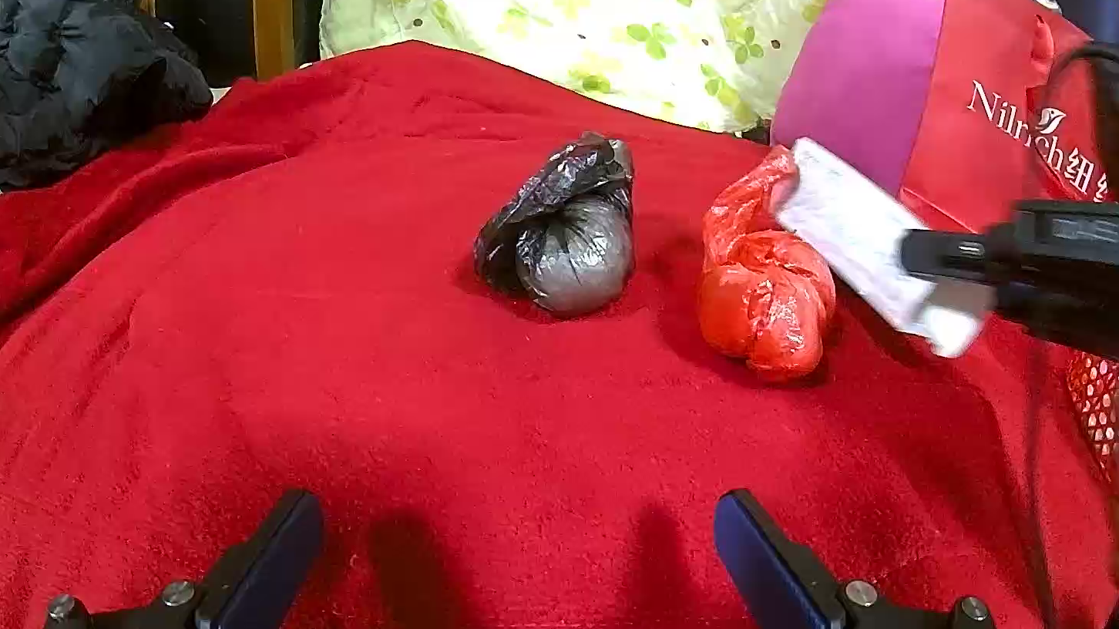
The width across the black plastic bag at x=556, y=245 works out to 6.4 cm.
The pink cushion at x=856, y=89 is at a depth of 42.2 cm.
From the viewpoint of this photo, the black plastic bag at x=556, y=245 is 19.9 cm away.
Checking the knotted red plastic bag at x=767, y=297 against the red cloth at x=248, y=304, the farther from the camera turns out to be the red cloth.
